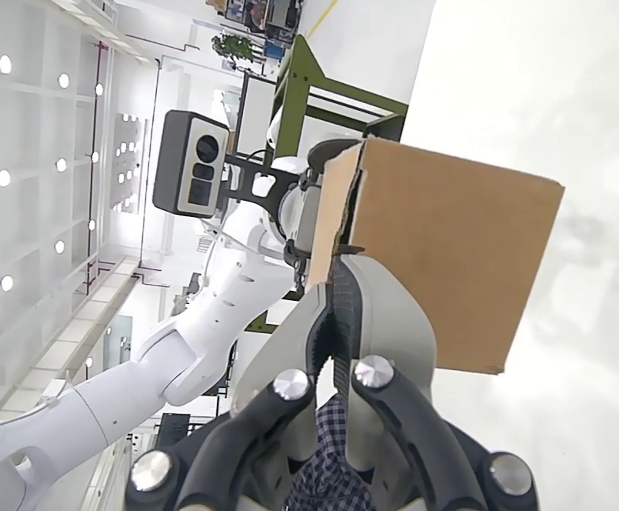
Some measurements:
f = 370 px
Query: Is the spot at pixel (362, 34) nearer the camera than the carton at pixel (450, 252), or is it the reverse?
Options: the spot at pixel (362, 34) | the carton at pixel (450, 252)
Result: the carton at pixel (450, 252)
Query: How far do you reckon the carton at pixel (450, 252) is from the spot at pixel (604, 85)?
Options: 0.14 m | 0.25 m
Result: 0.25 m
Query: Which is farther from the spot the photo was taken from, the spot at pixel (64, 40) or the spot at pixel (604, 85)?
Options: the spot at pixel (64, 40) | the spot at pixel (604, 85)
Result: the spot at pixel (64, 40)
